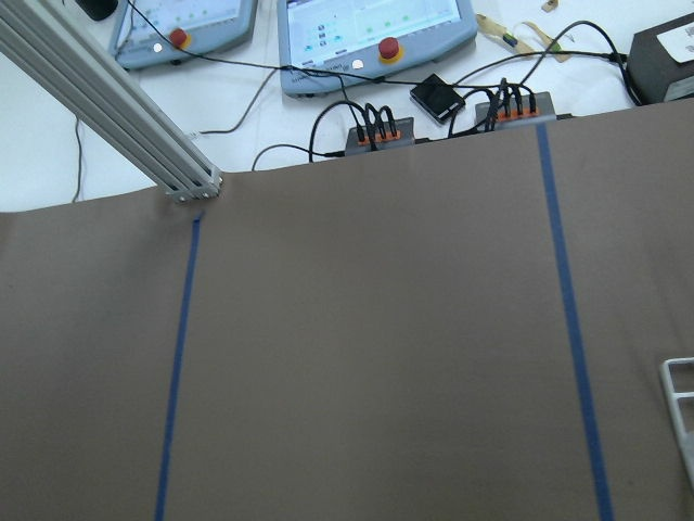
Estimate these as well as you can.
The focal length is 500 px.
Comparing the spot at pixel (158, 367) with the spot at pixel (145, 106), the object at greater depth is the spot at pixel (158, 367).
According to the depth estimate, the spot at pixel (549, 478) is 39.1 cm from the camera.
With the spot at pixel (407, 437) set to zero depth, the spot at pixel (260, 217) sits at 16.0 cm.
